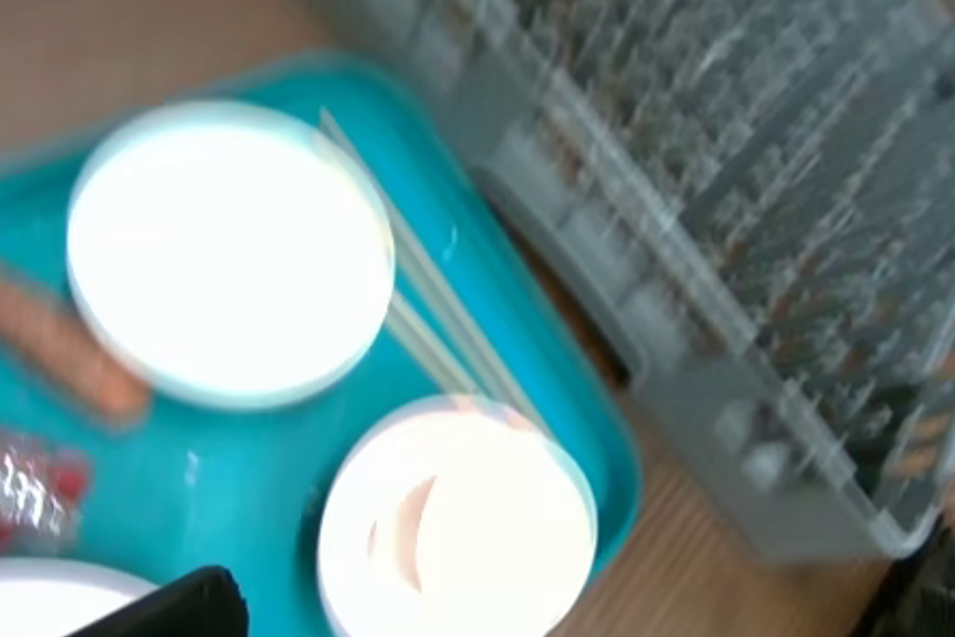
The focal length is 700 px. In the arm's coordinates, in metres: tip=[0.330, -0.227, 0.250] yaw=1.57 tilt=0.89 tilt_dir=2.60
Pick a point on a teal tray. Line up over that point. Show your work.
Teal tray: at (211, 480)
Where the gripper would land: (257, 562)
Gap right in the image ≈ -0.022 m
Gap up in the image ≈ 0.034 m
Image right, in the arm's axes = (cos(yaw), sin(yaw)) = (cos(1.57), sin(1.57)) = (0.001, 1.000)
Image up, in the arm's axes = (-sin(yaw), cos(yaw)) = (-1.000, 0.001)
Move = gap right × image right + gap up × image up = -0.022 × (0.001, 1.000) + 0.034 × (-1.000, 0.001) = (-0.034, -0.022) m
Goal = tip + move = (0.330, -0.227) + (-0.034, -0.022) = (0.296, -0.249) m
Distance to move = √((-0.034)² + (-0.022)²) = 0.040 m
Lined up before the move (within 0.02 m)? 0.040 ≥ 0.02, so no
